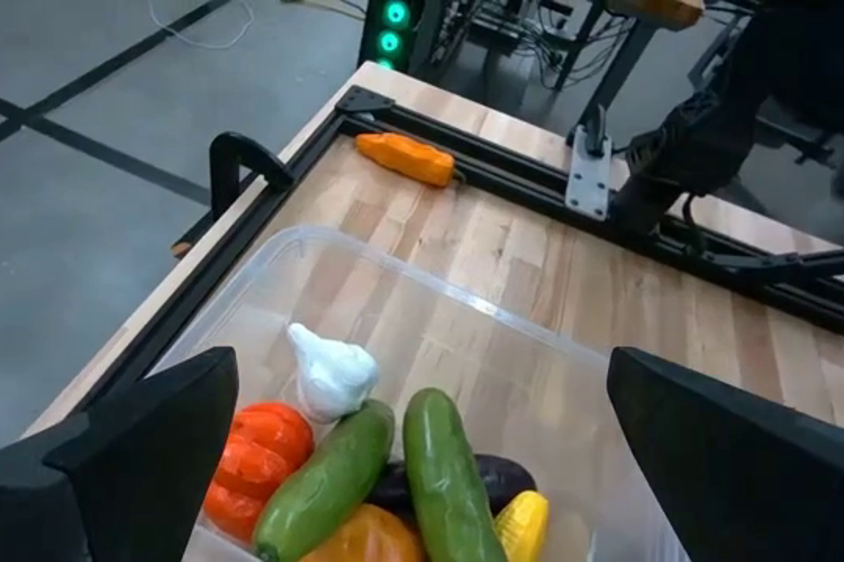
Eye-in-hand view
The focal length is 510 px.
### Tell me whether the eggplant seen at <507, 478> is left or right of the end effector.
Right

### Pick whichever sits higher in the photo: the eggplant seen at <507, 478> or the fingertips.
The fingertips

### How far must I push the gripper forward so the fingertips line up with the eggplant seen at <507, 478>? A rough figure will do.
18 cm

